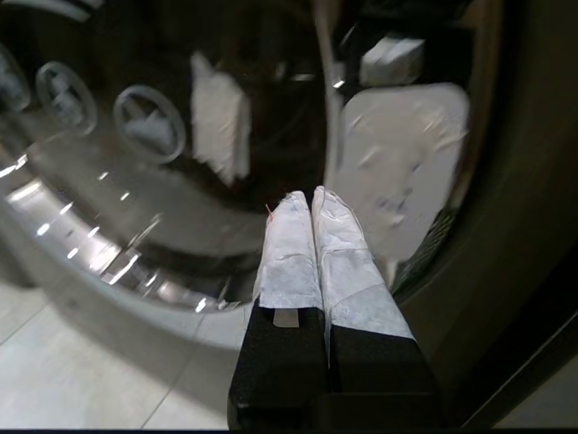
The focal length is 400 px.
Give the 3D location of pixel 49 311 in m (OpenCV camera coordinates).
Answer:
(-0.489, 0.191, 0.787)

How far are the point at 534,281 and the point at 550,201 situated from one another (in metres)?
0.07

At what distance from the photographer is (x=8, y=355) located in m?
0.71

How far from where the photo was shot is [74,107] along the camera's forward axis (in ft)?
0.97

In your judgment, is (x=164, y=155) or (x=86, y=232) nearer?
(x=164, y=155)

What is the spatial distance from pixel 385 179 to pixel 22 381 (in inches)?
30.20

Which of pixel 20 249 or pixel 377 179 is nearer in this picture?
pixel 377 179

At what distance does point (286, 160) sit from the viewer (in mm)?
248

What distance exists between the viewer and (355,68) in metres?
0.19

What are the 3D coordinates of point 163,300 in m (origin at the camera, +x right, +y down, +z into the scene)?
(-0.139, 0.091, 0.432)

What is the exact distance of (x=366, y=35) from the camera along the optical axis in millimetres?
180

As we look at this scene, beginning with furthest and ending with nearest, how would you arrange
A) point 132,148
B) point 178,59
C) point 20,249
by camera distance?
point 20,249 > point 132,148 > point 178,59

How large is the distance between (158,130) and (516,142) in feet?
0.73

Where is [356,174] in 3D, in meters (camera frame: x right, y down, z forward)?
(0.038, -0.024, 0.224)

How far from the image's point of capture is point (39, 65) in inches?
11.08

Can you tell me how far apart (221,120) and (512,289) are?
0.729 feet

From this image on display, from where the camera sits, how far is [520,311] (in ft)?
0.93

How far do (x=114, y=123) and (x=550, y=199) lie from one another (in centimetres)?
28.7

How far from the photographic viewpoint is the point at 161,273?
0.43 m

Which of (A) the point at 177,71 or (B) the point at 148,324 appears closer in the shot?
(A) the point at 177,71

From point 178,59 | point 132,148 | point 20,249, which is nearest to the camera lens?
point 178,59

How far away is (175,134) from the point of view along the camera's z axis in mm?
279

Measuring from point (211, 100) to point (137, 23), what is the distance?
0.200 ft
